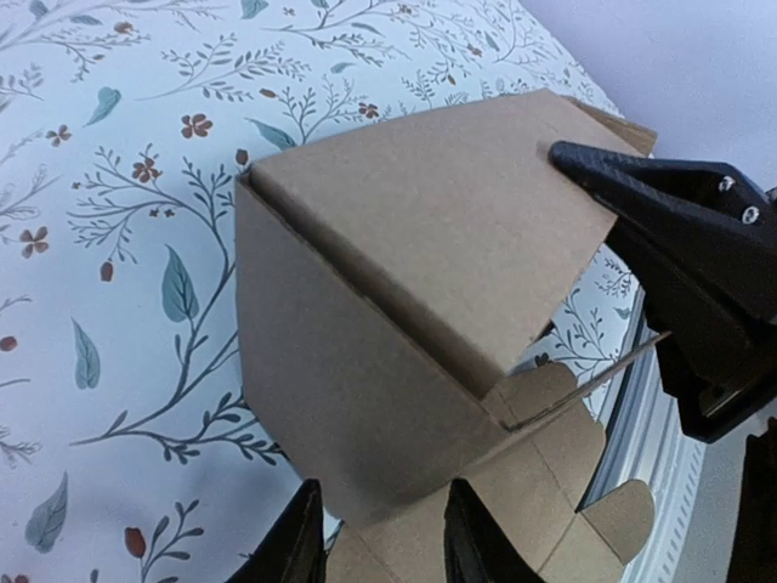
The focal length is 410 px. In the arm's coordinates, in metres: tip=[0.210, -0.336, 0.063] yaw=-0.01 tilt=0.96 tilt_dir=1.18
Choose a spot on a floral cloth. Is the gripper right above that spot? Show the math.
Floral cloth: at (141, 474)
Spot straight below the gripper: (386, 499)
Offset right in the image ≈ -0.063 m
Offset up in the image ≈ -0.002 m
Image right, in the arm's axes = (cos(yaw), sin(yaw)) = (cos(-0.01), sin(-0.01)) = (1.000, -0.010)
Image up, in the arm's axes = (-sin(yaw), cos(yaw)) = (0.010, 1.000)
Move = offset right × image right + offset up × image up = -0.063 × (1.000, -0.010) + (-0.002) × (0.010, 1.000) = (-0.063, -0.001) m
New position = tip + move = (0.210, -0.336) + (-0.063, -0.001) = (0.147, -0.337) m
Length of the move = √((-0.063)² + (-0.001)²) = 0.063 m
Lined up (within 0.02 m)? 0.063 ≥ 0.02, so no
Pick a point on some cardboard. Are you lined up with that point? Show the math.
Cardboard: at (410, 248)
Spot straight below the gripper: (386, 499)
Offset right in the image ≈ -0.020 m (measured in the arm's xy plane; from this camera angle, the point appears right of the landing spot)
Offset up in the image ≈ 0.042 m
Image right, in the arm's axes = (cos(yaw), sin(yaw)) = (cos(-0.01), sin(-0.01)) = (1.000, -0.010)
Image up, in the arm's axes = (-sin(yaw), cos(yaw)) = (0.010, 1.000)
Move = offset right × image right + offset up × image up = -0.020 × (1.000, -0.010) + 0.042 × (0.010, 1.000) = (-0.020, 0.042) m
New position = tip + move = (0.210, -0.336) + (-0.020, 0.042) = (0.190, -0.294) m
Length of the move = √((-0.020)² + 0.042²) = 0.047 m
Lined up (within 0.02 m)? 0.047 ≥ 0.02, so no
